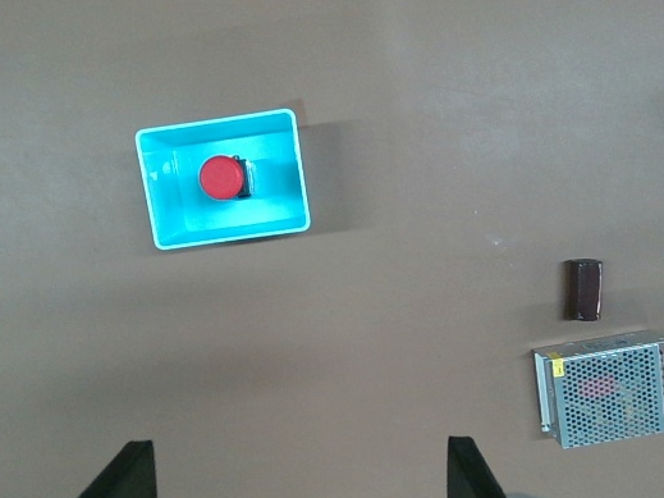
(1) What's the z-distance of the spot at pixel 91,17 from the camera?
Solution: 19.6 in
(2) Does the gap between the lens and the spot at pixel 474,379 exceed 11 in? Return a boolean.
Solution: true
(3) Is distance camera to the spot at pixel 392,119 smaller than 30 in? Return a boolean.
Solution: true
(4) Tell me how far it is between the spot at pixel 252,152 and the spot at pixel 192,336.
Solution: 8.1 in
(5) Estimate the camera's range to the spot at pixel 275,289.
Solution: 20.8 in
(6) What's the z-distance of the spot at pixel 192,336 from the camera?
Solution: 21.1 in
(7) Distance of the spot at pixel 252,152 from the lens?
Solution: 20.1 in
